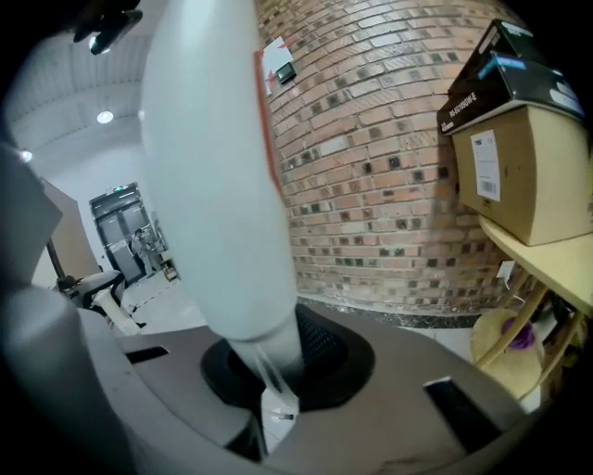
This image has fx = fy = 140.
Along the camera's viewing axis, the spot at <170, 276> is 247.1 cm out.
Depth-wise, of the spot at <336, 291> and the spot at <325, 199>, the nearer is the spot at <325, 199>.
The distance from the camera to the spot at <170, 275> is 248.6 cm.
The distance between the lens and the spot at <374, 279> is 63.5 cm.
Compared with the spot at <321, 187>, the spot at <291, 206> is farther from the lens by 14.0 cm.
The real-world distance between the spot at <374, 279> and the spot at <325, 199> is approximately 47.4 cm.
Measured in 3D, the distance from the spot at <170, 275> to the spot at <170, 276> is 5.6 cm.
